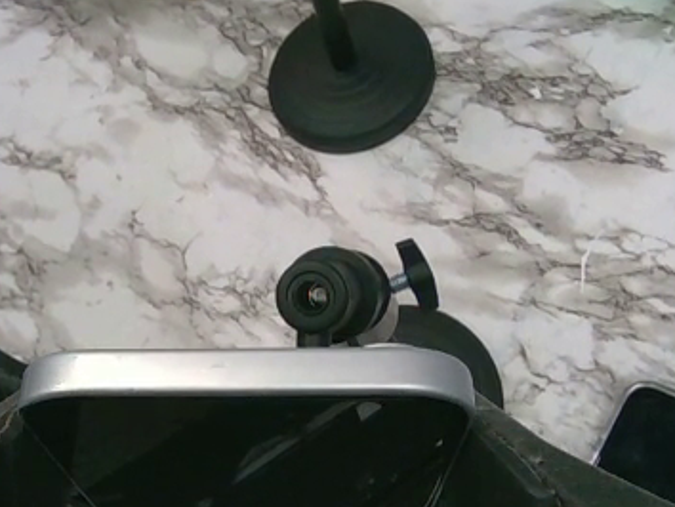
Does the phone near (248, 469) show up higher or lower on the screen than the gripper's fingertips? In the frame, the phone near (248, 469) appears lower than the gripper's fingertips.
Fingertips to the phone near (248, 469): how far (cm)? Looks like 1.6cm.
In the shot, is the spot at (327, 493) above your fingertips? No.
